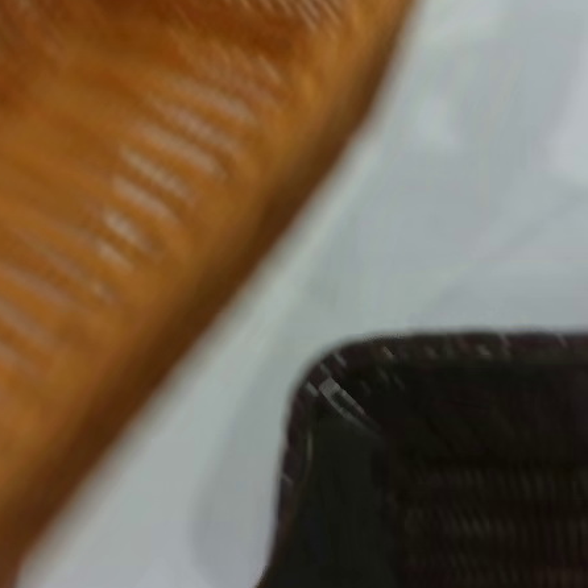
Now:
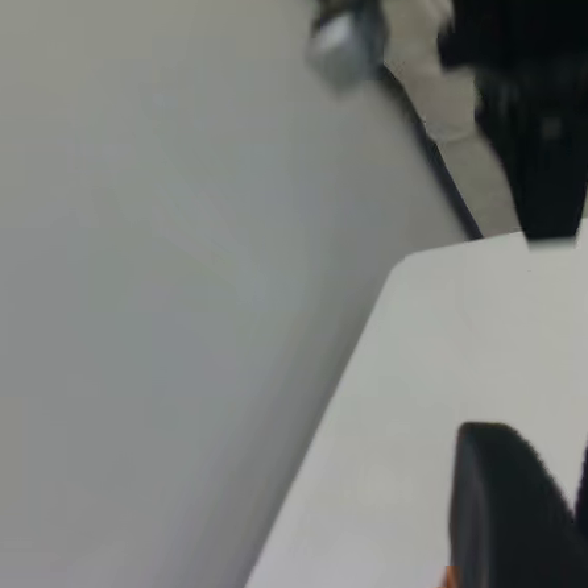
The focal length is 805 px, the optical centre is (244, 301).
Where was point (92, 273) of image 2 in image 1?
out of view
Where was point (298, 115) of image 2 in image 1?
out of view
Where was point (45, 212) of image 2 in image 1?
out of view
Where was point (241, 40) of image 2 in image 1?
out of view
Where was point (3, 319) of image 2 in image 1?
out of view
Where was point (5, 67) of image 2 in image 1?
out of view
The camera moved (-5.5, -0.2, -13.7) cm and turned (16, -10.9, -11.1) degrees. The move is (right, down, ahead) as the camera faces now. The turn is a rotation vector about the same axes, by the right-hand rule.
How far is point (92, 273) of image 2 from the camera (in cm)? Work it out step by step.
In image 1: out of view, so can't triangulate
Depth by eye ≈ 74.7 cm
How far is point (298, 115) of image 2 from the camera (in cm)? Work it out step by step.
In image 1: out of view, so can't triangulate
Depth by eye ≈ 99.5 cm
